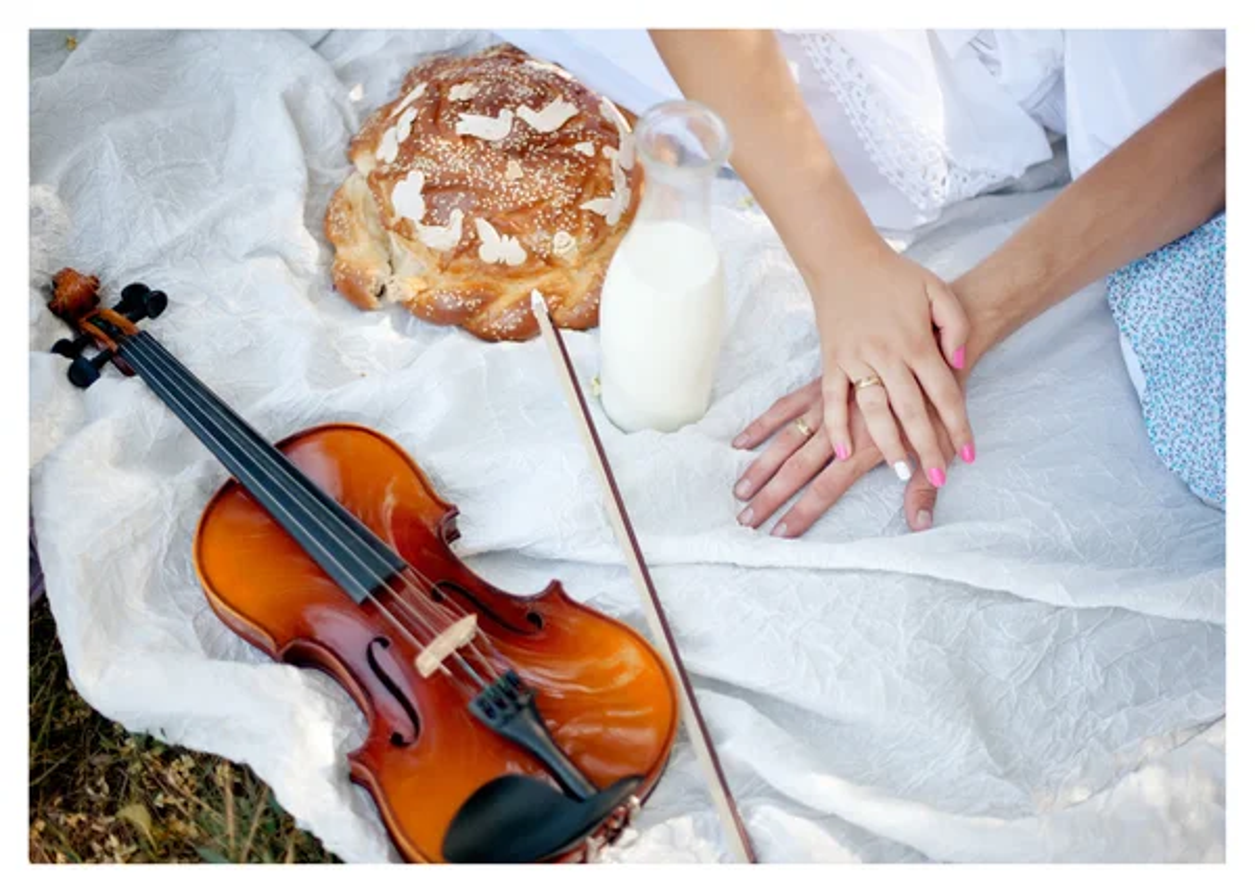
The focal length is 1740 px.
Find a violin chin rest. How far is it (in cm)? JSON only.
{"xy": [528, 820], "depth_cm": 109.8}
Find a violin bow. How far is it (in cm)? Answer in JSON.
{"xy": [645, 588], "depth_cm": 120.4}
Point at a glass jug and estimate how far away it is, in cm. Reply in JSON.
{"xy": [668, 277], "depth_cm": 122.2}
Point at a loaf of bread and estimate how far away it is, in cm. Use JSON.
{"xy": [484, 197], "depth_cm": 138.4}
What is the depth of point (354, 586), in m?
1.172
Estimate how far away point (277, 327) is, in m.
1.402
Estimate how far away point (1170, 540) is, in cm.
133.3
